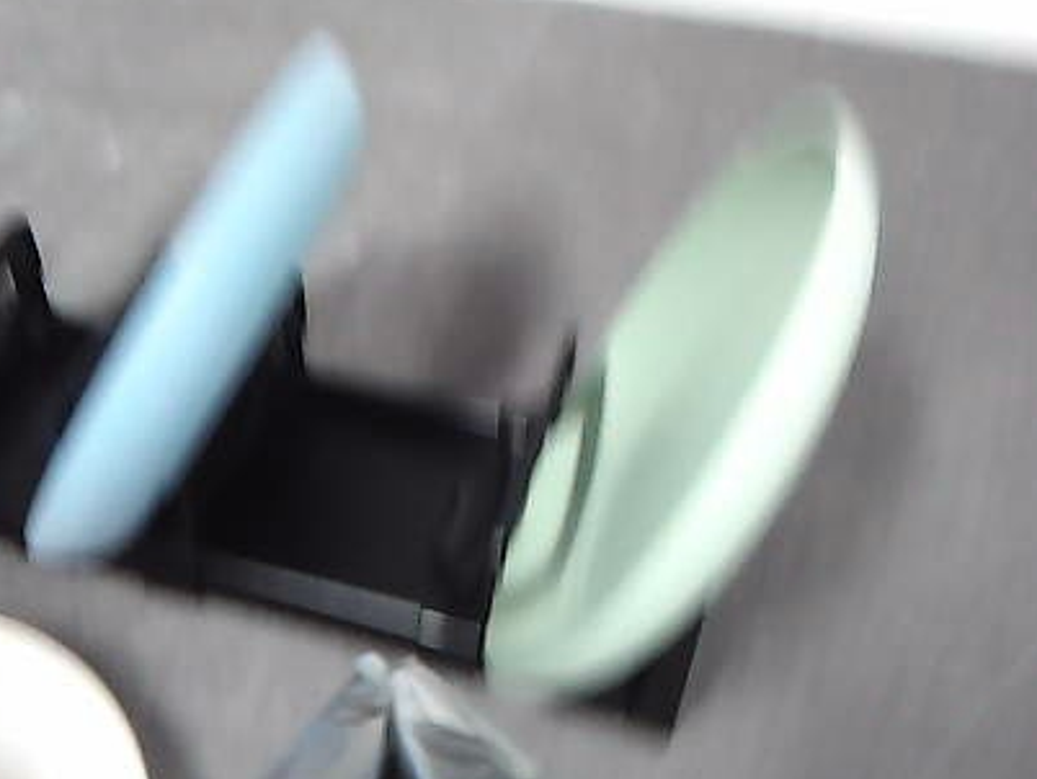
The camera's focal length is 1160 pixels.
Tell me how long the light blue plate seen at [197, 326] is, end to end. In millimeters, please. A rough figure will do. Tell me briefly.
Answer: The physical length of the light blue plate seen at [197, 326] comes to roughly 178 millimetres.
